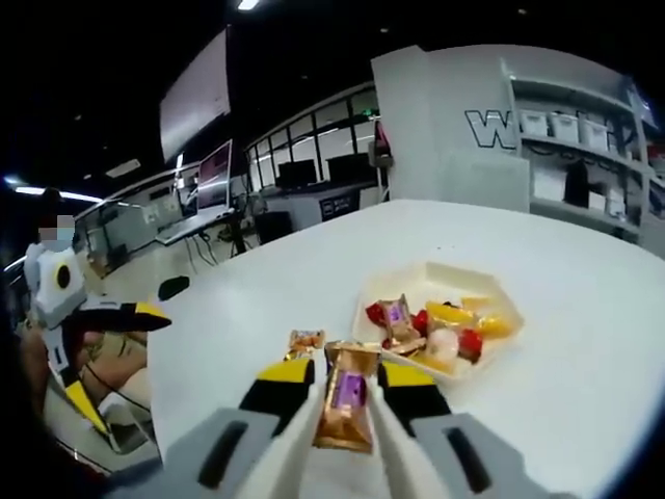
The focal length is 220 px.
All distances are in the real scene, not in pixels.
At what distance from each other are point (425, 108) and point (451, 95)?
1.279 ft

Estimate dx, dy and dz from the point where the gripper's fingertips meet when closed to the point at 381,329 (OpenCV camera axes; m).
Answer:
(0.036, 0.030, 0.127)

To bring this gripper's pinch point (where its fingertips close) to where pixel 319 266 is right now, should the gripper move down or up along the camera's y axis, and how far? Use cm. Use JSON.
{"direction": "up", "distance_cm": 4.1}

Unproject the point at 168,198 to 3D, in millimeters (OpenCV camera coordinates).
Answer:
(-4863, -1722, 4429)

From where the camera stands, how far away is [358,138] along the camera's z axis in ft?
10.787

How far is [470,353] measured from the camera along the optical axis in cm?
18.0

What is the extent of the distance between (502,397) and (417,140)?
2615 millimetres

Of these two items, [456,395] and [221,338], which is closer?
[456,395]

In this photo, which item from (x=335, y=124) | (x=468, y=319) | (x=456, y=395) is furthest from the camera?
(x=335, y=124)

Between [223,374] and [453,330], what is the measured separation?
26.4cm

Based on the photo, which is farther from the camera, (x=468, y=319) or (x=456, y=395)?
(x=468, y=319)

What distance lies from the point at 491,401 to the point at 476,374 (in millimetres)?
38

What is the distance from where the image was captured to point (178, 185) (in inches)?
178.28

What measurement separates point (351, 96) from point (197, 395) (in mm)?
4104

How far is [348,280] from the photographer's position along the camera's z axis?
391 millimetres

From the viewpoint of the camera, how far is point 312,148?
4054 mm

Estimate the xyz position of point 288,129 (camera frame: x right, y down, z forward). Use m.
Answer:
(-1.272, -3.016, 4.265)

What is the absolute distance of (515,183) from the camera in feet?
5.460

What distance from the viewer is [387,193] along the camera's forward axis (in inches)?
105.94

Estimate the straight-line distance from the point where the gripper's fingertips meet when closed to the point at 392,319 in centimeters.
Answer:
10.7

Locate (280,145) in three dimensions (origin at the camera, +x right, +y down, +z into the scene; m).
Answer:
(-1.541, -2.795, 4.607)

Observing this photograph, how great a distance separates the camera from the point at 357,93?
2874 mm

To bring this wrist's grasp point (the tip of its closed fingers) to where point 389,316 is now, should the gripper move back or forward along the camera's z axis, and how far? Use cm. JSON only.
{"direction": "forward", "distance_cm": 10.5}

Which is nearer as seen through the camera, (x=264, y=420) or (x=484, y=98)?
(x=264, y=420)

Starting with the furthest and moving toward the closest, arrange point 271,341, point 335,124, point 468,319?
point 335,124 > point 271,341 > point 468,319

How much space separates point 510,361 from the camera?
0.168 m

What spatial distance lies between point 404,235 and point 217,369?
1.742 ft
